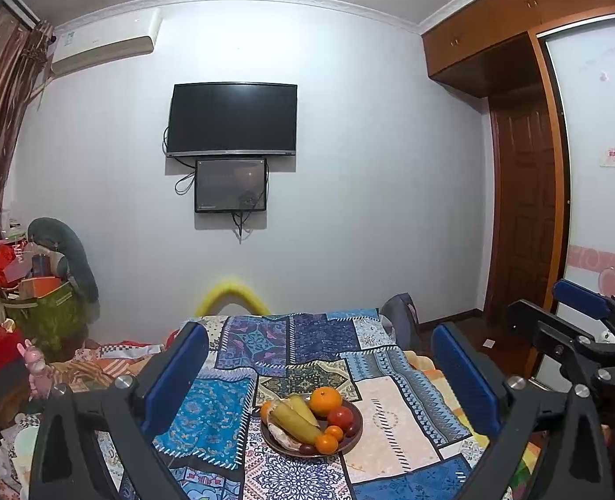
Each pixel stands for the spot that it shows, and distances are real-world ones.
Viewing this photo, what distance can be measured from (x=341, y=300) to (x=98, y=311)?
1619 mm

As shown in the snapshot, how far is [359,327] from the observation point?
0.83 m

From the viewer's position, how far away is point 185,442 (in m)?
0.36

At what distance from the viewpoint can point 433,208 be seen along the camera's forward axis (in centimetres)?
182.5

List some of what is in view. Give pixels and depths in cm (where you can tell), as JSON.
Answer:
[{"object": "grey cushion", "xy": [63, 249]}, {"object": "red tomato", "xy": [341, 418], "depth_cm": 42.5}, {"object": "TV", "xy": [232, 119], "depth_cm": 132.8}, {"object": "wooden door", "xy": [528, 209], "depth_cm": 155.4}, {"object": "smaller screen", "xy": [231, 185], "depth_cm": 138.2}, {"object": "patchwork cloth", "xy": [391, 430], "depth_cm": 42.7}]

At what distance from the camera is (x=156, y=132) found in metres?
1.28

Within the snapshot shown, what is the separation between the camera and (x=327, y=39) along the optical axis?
4.684 feet

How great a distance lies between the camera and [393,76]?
158.8 centimetres

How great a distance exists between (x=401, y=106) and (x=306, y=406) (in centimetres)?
187.9

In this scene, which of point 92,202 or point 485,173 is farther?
point 485,173

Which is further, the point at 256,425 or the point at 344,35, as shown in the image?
the point at 344,35

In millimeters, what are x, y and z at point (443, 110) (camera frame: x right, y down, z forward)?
(1060, -1100, 1735)

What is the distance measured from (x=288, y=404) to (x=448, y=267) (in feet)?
6.19

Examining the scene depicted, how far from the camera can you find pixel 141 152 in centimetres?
127.9

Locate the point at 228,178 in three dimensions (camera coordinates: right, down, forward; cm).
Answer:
(-42.3, -37.6, 137.2)

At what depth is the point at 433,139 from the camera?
1743 millimetres

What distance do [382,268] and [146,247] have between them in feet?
4.92

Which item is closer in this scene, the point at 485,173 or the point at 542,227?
the point at 542,227
